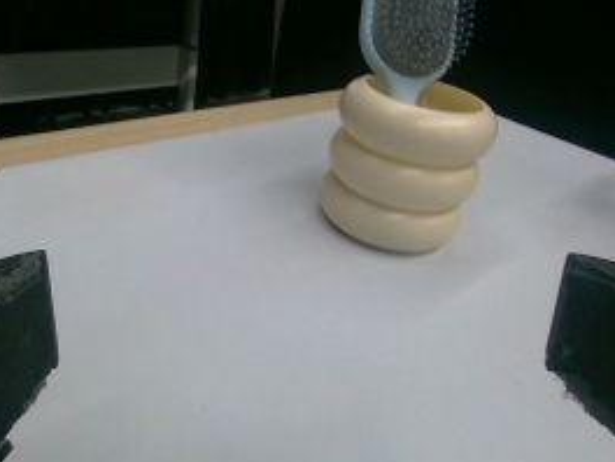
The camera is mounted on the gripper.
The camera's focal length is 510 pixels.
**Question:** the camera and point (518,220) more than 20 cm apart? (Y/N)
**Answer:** Y

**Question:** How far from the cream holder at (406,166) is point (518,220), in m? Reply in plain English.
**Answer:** A straight line from point (518,220) to the cream holder at (406,166) would be 0.167 m long.

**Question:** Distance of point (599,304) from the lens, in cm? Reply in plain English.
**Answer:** From the lens, point (599,304) is about 8.3 cm away.

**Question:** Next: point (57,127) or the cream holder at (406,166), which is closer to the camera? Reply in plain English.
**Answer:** Of point (57,127) and the cream holder at (406,166), the one in front from the camera's view is the cream holder at (406,166).

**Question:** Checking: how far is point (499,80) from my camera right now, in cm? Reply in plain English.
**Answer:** The z-distance from the camera to point (499,80) is 89.6 cm.

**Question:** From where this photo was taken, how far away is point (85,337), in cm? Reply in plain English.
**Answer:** The distance between the lens and point (85,337) is 24.0 cm.

